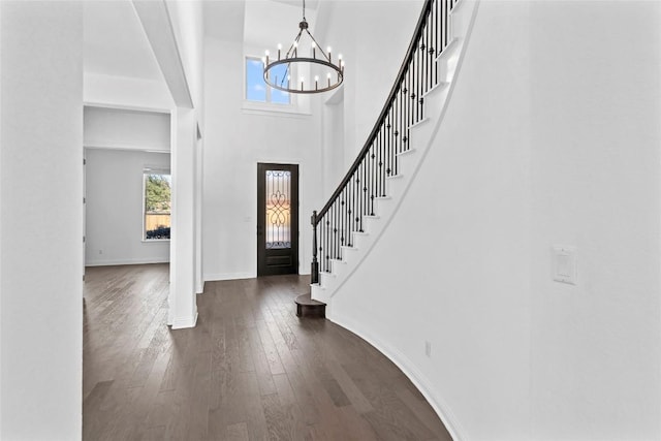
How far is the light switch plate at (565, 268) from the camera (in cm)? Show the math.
Opposite edges: (564, 246), (564, 283)
Physical span ≈ 13.4 cm
Apparent span = 283 − 246 = 37 px
Focal length ≈ 340 px
Depth = focal length × physical span / apparent span = 340 × 13.4 / 37 = 123.1 cm
